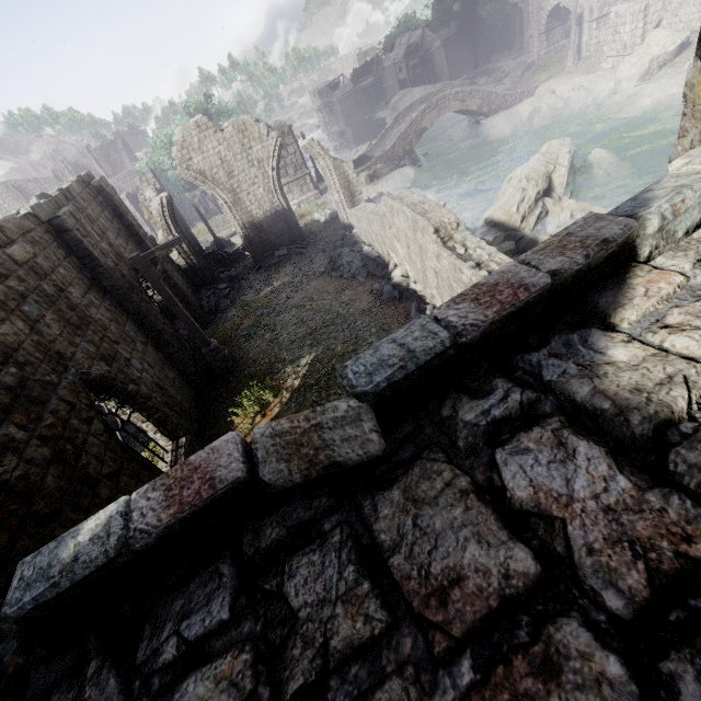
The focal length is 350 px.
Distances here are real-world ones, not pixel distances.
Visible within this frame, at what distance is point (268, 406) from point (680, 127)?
9.71 metres

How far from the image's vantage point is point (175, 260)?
19.3 m

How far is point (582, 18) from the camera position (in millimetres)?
31391

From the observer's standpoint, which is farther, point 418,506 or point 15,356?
point 15,356

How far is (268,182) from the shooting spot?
62.8 ft

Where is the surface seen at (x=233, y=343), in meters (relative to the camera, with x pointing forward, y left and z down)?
(13.96, 4.65, -0.28)

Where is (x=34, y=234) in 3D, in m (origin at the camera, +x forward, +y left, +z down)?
(7.89, 7.11, -2.60)

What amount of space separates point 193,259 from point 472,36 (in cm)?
5598

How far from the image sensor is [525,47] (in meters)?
45.7

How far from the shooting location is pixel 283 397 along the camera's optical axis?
1039 centimetres

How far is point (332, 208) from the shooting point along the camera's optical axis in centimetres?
2642

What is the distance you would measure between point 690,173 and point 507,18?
74116mm

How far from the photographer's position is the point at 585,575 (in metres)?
1.07

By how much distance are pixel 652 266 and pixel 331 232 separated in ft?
71.7

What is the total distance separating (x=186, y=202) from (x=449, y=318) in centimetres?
8380

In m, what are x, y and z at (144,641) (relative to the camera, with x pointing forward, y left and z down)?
(1.39, 0.82, 1.15)

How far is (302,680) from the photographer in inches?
44.1

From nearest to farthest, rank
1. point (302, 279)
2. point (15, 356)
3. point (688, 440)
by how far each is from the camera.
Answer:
point (688, 440) < point (15, 356) < point (302, 279)

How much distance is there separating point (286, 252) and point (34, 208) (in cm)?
1295

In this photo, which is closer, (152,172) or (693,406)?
(693,406)

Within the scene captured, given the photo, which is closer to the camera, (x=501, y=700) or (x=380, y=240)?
(x=501, y=700)

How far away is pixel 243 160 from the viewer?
717 inches

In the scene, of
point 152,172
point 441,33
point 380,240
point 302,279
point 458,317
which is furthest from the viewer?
point 441,33
